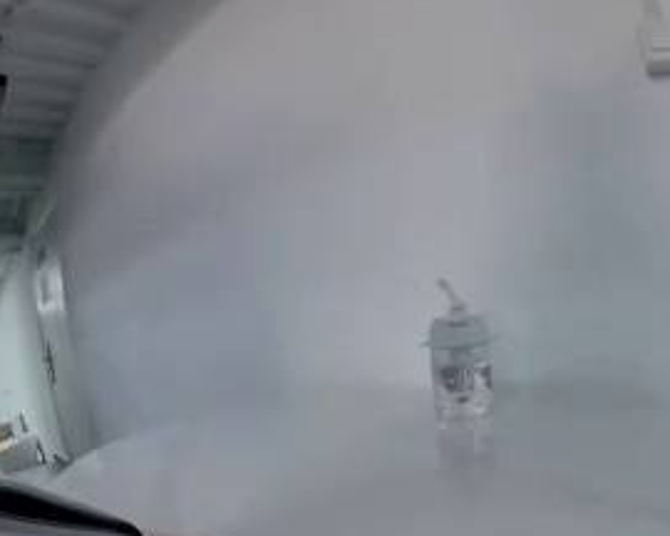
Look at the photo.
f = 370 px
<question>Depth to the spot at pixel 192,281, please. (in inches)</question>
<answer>49 inches</answer>
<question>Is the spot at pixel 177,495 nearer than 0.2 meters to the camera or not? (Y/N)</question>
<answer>N</answer>
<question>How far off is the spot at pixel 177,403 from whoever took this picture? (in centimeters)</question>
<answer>134 centimeters</answer>
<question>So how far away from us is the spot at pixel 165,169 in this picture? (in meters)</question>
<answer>1.37 meters</answer>
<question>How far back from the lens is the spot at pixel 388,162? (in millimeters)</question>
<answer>786 millimeters</answer>
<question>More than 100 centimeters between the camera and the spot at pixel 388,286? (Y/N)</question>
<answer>N</answer>
